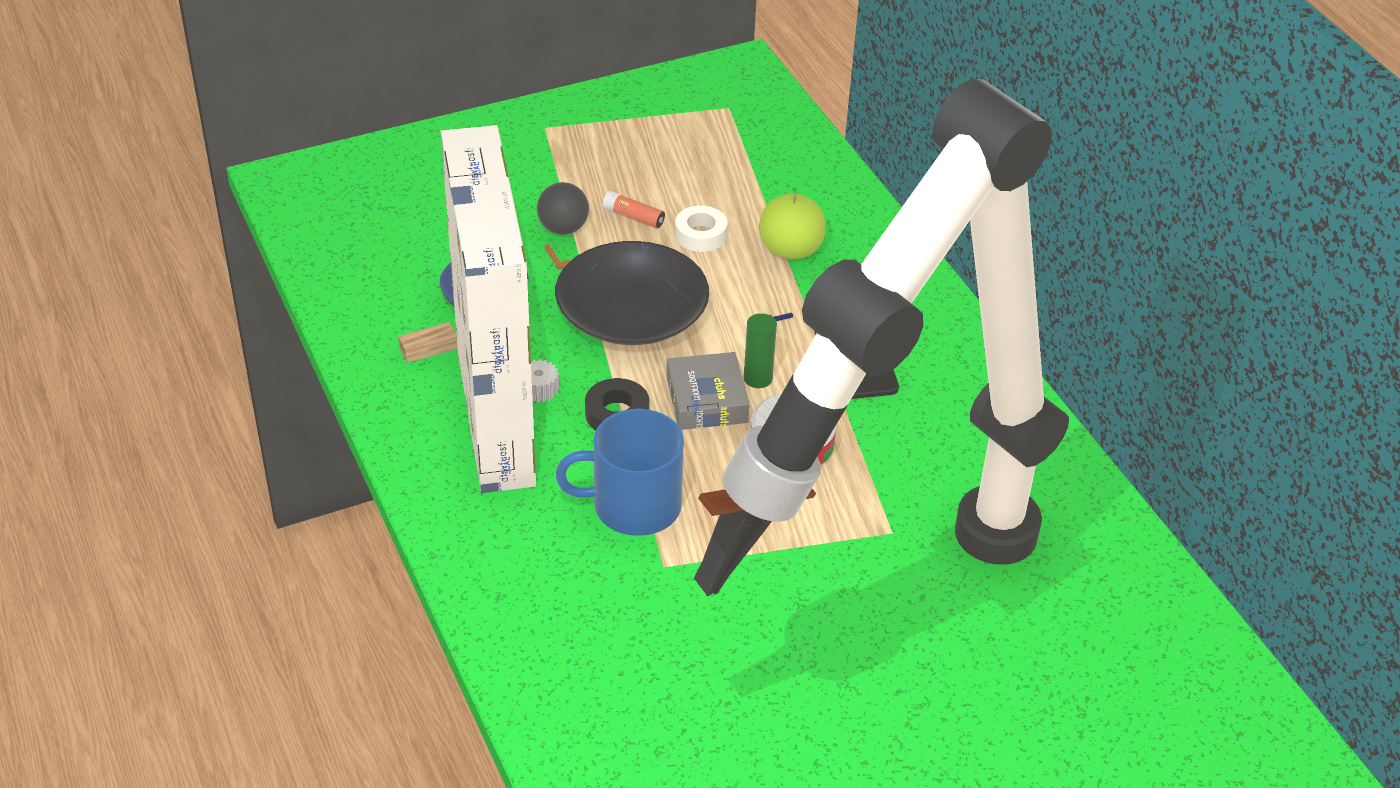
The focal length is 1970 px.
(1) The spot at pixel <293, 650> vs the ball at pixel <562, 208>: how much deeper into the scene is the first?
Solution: About 0.45 m
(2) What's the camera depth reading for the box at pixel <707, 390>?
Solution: About 1.99 m
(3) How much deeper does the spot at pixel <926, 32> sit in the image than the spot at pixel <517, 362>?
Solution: About 0.58 m
